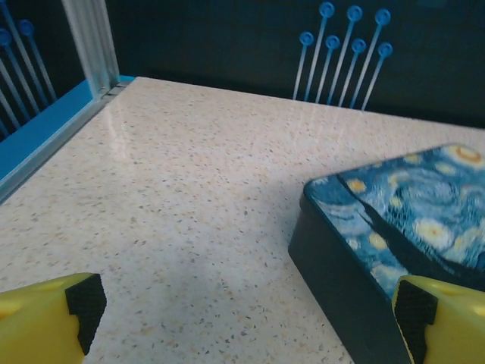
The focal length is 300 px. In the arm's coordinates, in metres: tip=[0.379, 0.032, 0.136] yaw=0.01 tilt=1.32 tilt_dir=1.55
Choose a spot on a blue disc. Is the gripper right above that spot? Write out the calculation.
Blue disc: pixel (305, 37)
Spot straight below the gripper: below the picture
Error right in the picture ≈ 0.088 m
Error up in the picture ≈ 0.404 m
Picture right, in the arm's axes = (cos(yaw), sin(yaw)) = (cos(0.01), sin(0.01)) = (1.000, 0.010)
Picture up, in the arm's axes = (-sin(yaw), cos(yaw)) = (-0.010, 1.000)
Move = error right × picture right + error up × picture up = 0.088 × (1.000, 0.010) + 0.404 × (-0.010, 1.000) = (0.084, 0.405) m
Goal = tip + move = (0.379, 0.032) + (0.084, 0.405) = (0.463, 0.437) m
Length of the move = √(0.084² + 0.405²) = 0.414 m
Lined up (within 0.02 m)? 0.414 ≥ 0.02, so no
